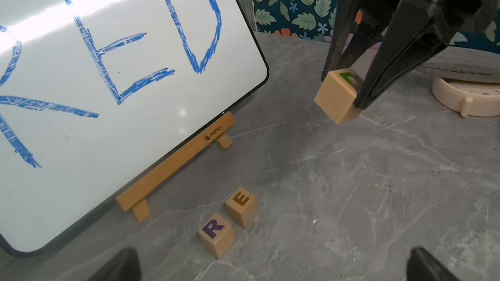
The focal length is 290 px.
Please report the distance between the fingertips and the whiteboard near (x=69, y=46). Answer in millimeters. 373
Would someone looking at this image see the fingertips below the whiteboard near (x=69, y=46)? yes
